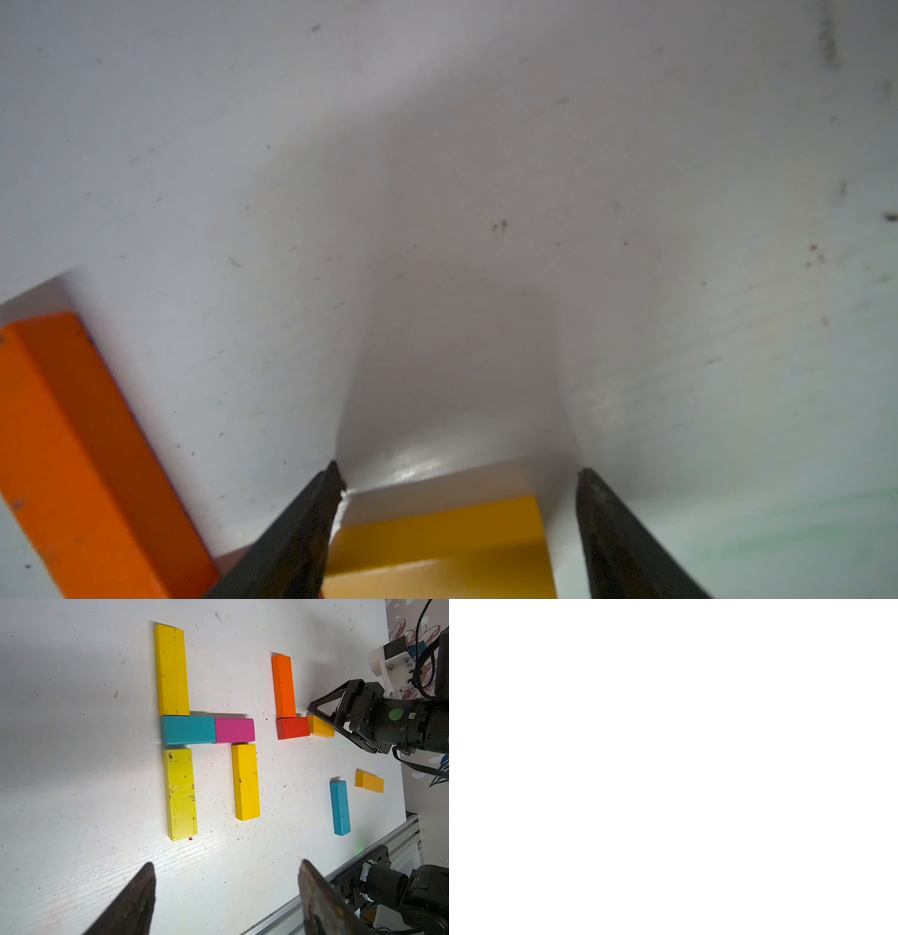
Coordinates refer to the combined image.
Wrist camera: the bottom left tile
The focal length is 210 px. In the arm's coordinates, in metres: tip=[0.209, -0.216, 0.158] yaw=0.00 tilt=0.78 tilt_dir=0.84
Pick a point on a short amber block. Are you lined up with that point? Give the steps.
Short amber block: at (321, 726)
Going straight down, the gripper lands at: (148, 815)
Gap right in the image ≈ 0.268 m
Gap up in the image ≈ 0.111 m
Image right, in the arm's axes = (cos(yaw), sin(yaw)) = (cos(0.00), sin(0.00)) = (1.000, 0.000)
Image up, in the arm's axes = (-sin(yaw), cos(yaw)) = (0.000, 1.000)
Move = gap right × image right + gap up × image up = 0.268 × (1.000, 0.000) + 0.111 × (0.000, 1.000) = (0.268, 0.111) m
New position = tip + move = (0.209, -0.216) + (0.268, 0.111) = (0.477, -0.105) m
Distance to move = √(0.268² + 0.111²) = 0.290 m
Lined up (within 0.02 m)? 0.290 ≥ 0.02, so no
